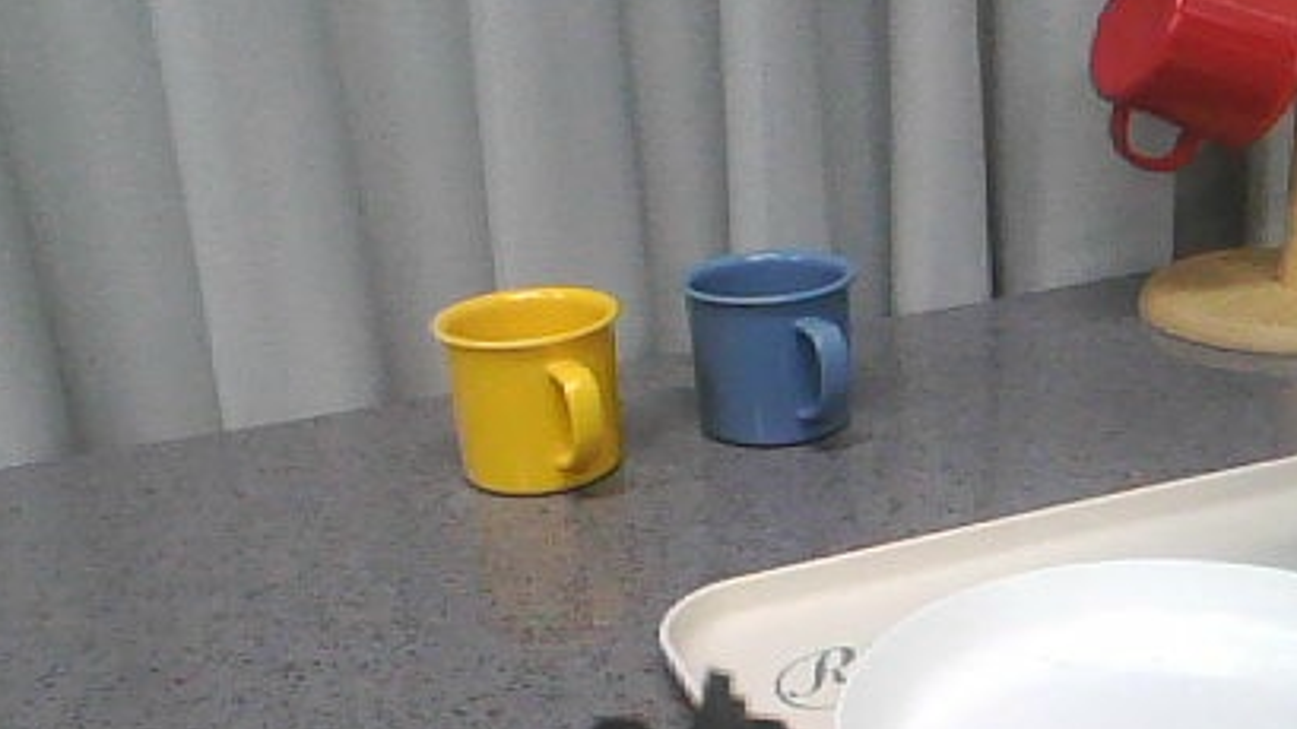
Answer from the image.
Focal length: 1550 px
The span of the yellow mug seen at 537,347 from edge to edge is sixty-six millimetres.
